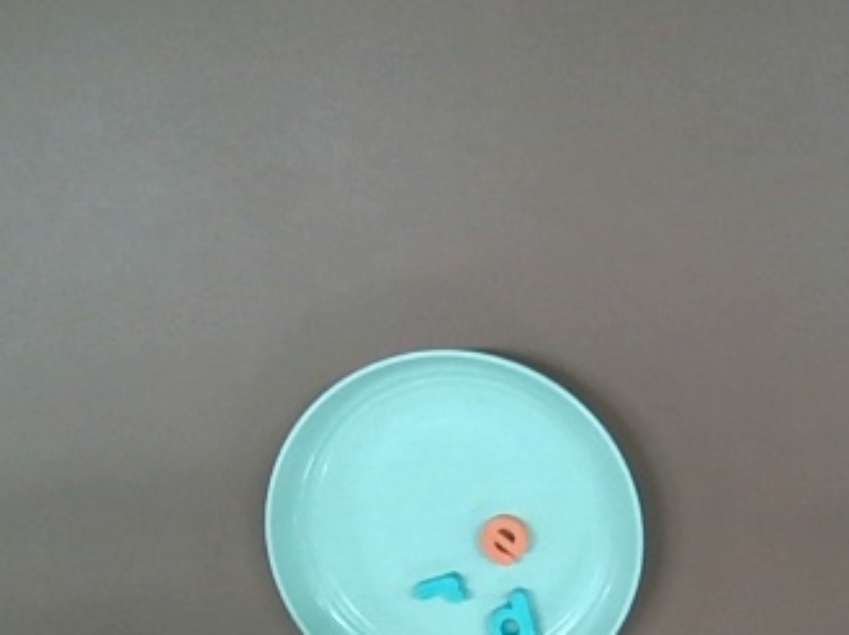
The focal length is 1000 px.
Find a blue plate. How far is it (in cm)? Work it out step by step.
Location: (436, 443)
Endpoints: (266, 532), (641, 532)
Apparent span = 641 − 266 = 375 px
Physical span ≈ 19.8 cm
Depth = focal length × physical span ÷ apparent span = 1000 × 19.8 ÷ 375 = 52.8 cm
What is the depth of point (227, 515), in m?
0.553
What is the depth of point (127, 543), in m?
0.562
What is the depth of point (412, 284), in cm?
51.3
